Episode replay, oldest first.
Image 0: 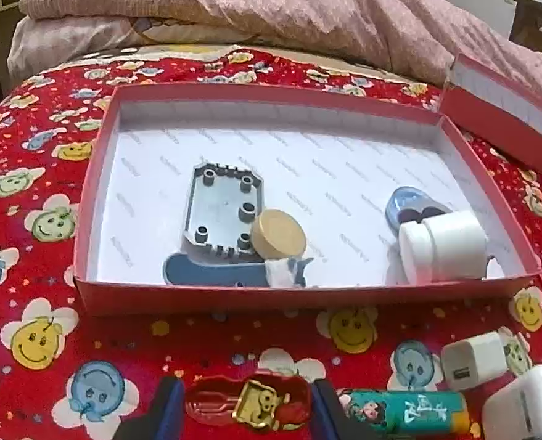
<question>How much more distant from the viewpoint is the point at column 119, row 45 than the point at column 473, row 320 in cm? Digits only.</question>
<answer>42.8</answer>
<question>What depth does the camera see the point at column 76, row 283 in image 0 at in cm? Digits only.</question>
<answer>14.4</answer>
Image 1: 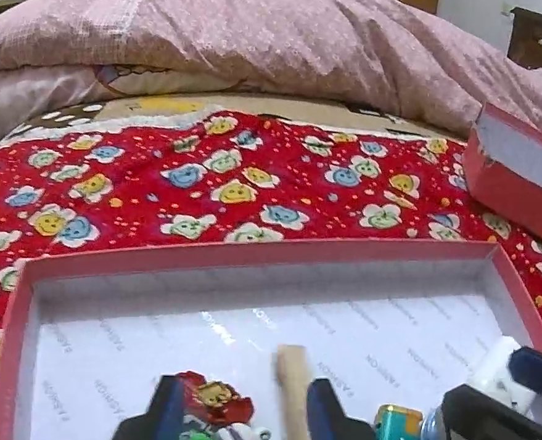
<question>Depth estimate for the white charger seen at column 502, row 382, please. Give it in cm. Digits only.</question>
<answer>15.5</answer>
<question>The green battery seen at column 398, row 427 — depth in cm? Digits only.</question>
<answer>14.4</answer>
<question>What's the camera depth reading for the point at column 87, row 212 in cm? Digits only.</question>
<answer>27.3</answer>
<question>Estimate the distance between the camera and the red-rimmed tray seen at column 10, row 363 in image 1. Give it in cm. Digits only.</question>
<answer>12.2</answer>
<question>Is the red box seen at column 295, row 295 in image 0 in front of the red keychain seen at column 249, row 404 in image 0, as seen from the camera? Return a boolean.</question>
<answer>False</answer>
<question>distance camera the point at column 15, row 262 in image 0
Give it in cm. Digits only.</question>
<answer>17.7</answer>
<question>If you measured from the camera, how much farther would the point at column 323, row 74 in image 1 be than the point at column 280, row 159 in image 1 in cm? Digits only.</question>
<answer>21.4</answer>
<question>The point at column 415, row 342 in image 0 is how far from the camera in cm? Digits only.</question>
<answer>19.0</answer>
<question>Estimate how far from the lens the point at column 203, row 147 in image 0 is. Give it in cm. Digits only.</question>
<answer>26.4</answer>
